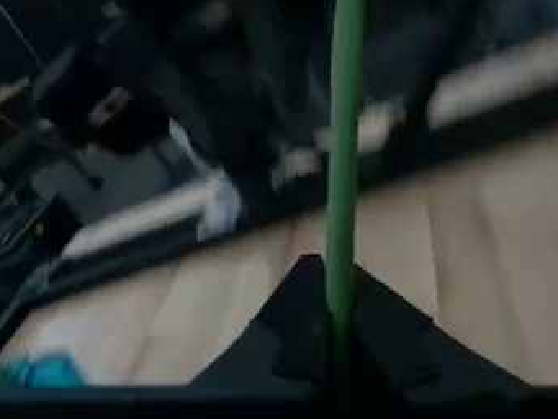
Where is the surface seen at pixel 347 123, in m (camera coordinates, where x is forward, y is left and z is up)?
(0.089, -0.012, 0.015)

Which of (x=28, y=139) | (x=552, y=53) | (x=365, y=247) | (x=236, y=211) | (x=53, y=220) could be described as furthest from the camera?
(x=28, y=139)

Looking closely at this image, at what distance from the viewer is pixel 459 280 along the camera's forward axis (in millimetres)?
346

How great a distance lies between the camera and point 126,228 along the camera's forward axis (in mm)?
697

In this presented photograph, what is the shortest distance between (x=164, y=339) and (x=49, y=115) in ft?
0.893

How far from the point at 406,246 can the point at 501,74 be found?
214 mm

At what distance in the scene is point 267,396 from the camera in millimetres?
35

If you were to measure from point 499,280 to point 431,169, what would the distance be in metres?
0.154

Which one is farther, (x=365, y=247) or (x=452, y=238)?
(x=365, y=247)

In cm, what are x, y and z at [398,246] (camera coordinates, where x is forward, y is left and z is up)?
(40.5, -9.2, -2.8)

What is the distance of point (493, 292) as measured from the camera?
0.322m

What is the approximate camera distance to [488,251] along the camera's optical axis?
351 mm

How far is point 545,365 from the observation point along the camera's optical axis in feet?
0.880

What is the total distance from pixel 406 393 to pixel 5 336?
691 mm

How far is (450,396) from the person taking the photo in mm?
55

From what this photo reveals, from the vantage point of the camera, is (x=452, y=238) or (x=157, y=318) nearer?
(x=452, y=238)

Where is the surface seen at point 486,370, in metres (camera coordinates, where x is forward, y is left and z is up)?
(0.062, -0.024, -0.019)

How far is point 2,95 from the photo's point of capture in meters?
3.541

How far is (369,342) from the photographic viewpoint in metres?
0.074

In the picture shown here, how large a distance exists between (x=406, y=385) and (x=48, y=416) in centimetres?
4.0

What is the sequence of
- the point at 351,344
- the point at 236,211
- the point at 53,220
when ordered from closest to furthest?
the point at 351,344 → the point at 236,211 → the point at 53,220

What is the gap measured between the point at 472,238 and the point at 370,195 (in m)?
0.126

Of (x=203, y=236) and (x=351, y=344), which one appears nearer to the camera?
(x=351, y=344)
